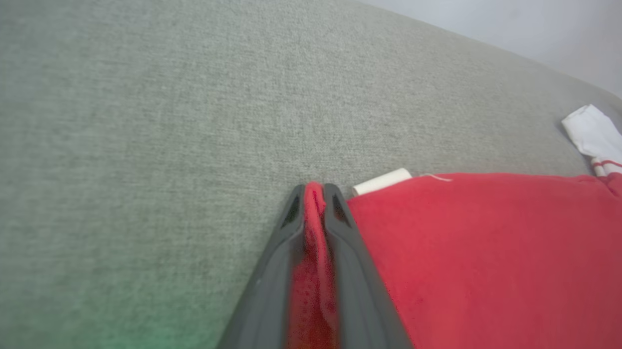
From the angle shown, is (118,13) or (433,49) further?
(433,49)

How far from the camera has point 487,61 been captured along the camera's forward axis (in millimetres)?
247

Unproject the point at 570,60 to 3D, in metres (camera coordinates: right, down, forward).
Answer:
(0.573, -0.254, 0.504)

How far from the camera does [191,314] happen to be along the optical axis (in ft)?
0.23

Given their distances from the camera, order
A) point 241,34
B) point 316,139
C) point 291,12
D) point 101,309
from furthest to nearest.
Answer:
1. point 291,12
2. point 241,34
3. point 316,139
4. point 101,309

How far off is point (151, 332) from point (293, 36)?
0.526 feet

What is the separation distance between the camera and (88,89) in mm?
92

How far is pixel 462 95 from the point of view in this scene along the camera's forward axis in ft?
0.61

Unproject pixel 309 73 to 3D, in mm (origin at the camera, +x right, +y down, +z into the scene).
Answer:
(-1, -56, 138)

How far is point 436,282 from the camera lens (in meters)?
0.10

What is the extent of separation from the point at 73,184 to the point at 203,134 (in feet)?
0.15

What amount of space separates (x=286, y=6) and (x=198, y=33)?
2.91 inches

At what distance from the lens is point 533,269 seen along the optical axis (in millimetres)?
116

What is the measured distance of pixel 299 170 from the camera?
0.10 m

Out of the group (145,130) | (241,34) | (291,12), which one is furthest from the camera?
(291,12)

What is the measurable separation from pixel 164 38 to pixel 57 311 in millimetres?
118

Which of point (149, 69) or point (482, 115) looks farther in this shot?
point (482, 115)

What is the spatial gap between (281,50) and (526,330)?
7.28 inches

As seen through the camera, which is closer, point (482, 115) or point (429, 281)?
point (429, 281)

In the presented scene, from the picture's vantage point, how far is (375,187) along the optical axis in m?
0.11

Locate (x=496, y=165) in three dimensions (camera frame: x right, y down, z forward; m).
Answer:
(0.123, -0.006, 0.157)

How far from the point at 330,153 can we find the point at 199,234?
0.07 metres

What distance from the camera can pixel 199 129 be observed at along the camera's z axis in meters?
0.10
